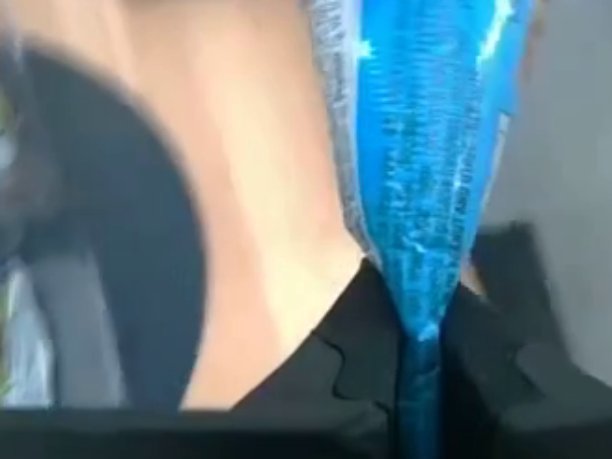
1. Along the viewing direction, how far away is the wrapper at [411, 290]? In centimetres, please. Use a full sentence.
Along the camera's viewing axis, the wrapper at [411, 290] is 8.3 cm out.
2. Is the spot at pixel [219, 166] less than 100 cm from the camera?
yes
3. Which one's nearer, the spot at pixel [609, 58] or the spot at pixel [243, 433]? Use a full sentence.
Comparing the spot at pixel [609, 58] and the spot at pixel [243, 433], the smaller distance from the camera belongs to the spot at pixel [243, 433].
